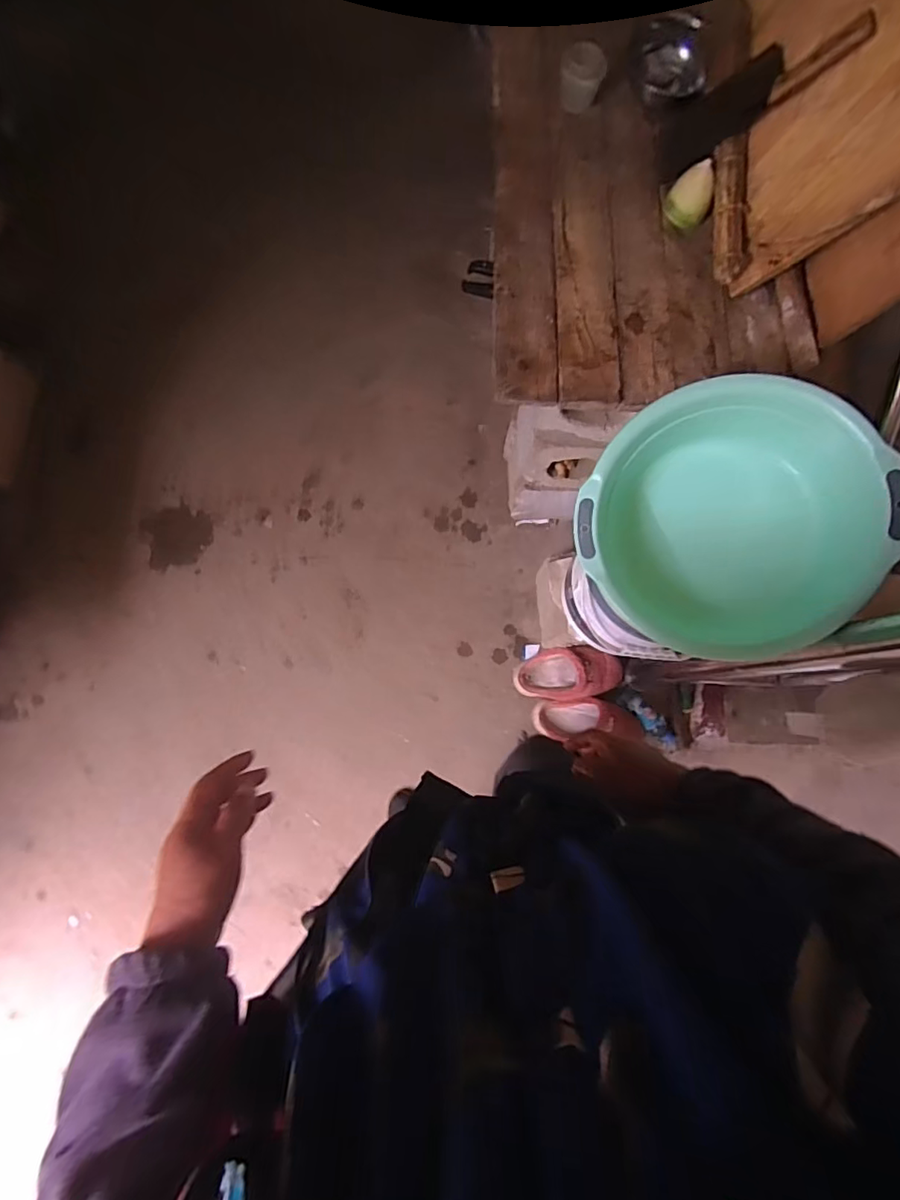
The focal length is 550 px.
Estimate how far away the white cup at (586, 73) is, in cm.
91.7
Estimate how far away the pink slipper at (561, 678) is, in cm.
131.8
